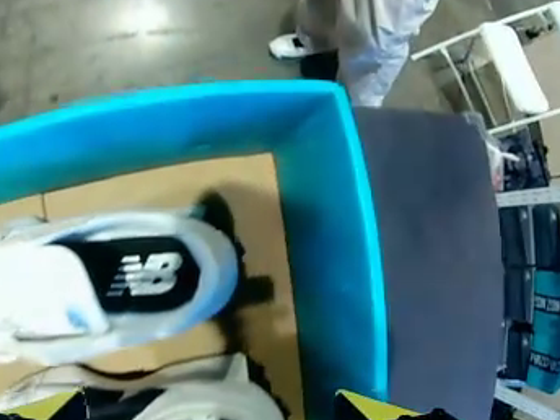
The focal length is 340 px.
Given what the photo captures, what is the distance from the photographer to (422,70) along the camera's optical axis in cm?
146.3

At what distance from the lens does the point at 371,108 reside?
37.2 centimetres

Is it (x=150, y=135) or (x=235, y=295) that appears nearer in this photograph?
(x=150, y=135)

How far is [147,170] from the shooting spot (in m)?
0.281

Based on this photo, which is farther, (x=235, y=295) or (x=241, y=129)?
(x=235, y=295)

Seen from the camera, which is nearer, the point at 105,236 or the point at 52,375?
the point at 105,236

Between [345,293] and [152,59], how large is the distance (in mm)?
1171

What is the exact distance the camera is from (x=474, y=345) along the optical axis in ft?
1.261

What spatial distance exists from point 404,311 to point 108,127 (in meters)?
0.336

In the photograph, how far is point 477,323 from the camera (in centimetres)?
38.9

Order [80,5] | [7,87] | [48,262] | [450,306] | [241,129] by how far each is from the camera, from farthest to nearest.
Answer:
[80,5] > [7,87] > [450,306] > [241,129] > [48,262]

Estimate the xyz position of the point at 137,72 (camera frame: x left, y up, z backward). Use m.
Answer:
(0.470, 0.507, -1.072)

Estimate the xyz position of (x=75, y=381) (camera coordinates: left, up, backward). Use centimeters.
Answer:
(17.0, -14.3, -22.5)

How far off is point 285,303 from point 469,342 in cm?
27.5

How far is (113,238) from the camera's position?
0.190 meters

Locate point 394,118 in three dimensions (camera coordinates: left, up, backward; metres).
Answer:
(-0.136, 0.110, -0.377)

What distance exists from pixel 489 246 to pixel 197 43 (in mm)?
1149

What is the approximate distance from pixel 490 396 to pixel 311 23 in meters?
1.129

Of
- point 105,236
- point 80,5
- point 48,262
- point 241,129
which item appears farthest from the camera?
point 80,5

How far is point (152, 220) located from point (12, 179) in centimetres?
12.5

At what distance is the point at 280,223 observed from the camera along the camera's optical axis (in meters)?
0.311

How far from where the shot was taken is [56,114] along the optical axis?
5.60 inches

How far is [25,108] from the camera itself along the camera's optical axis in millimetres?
935
